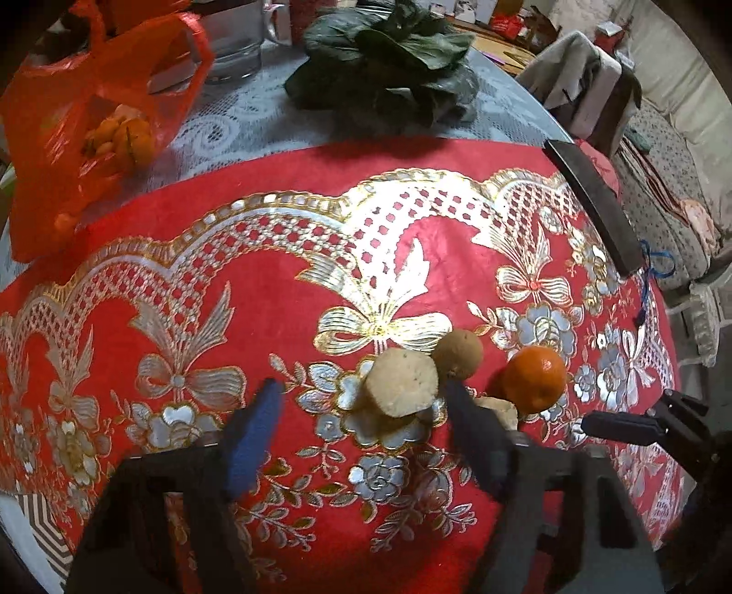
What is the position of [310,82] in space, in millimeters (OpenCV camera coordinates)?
(-45, -192, 180)

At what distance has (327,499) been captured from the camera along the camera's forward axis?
4.34 inches

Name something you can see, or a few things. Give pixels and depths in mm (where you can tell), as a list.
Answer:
- leafy greens (389, 60)
- red cloth (275, 274): 142 mm

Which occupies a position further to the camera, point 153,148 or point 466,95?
point 466,95

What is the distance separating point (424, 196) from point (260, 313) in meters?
0.12

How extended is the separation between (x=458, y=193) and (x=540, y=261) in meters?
0.07

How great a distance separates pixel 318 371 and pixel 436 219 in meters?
0.11

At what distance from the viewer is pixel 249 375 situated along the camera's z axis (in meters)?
0.12

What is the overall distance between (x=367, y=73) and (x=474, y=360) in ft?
0.71

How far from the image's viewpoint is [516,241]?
167 millimetres

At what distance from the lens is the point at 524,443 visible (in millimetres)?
71

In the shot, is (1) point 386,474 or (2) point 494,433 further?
(1) point 386,474

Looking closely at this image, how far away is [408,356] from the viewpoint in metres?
0.12

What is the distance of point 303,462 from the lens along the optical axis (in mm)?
115

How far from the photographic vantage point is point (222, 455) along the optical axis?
0.07m

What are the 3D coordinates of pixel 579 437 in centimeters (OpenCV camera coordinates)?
(14.3, 8.7, 13.1)

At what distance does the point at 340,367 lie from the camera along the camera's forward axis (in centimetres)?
13.1

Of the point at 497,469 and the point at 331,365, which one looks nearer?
the point at 497,469
